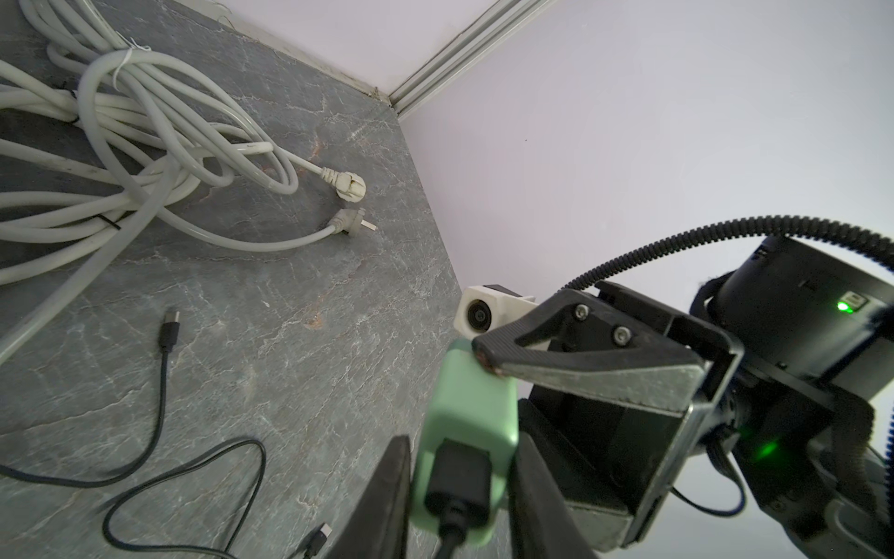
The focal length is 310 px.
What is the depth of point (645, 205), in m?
0.498
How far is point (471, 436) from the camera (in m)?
0.081
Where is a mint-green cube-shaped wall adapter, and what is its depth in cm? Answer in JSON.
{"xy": [473, 408], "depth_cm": 8.4}
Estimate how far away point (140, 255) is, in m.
0.206
